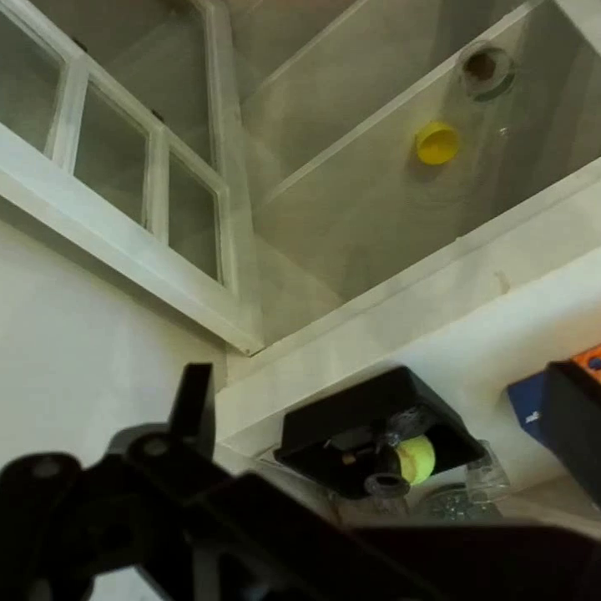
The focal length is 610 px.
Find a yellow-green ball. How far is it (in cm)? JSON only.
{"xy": [416, 460], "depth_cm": 62.9}
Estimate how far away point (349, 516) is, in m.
0.783
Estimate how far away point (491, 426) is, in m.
0.696
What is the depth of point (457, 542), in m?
0.092
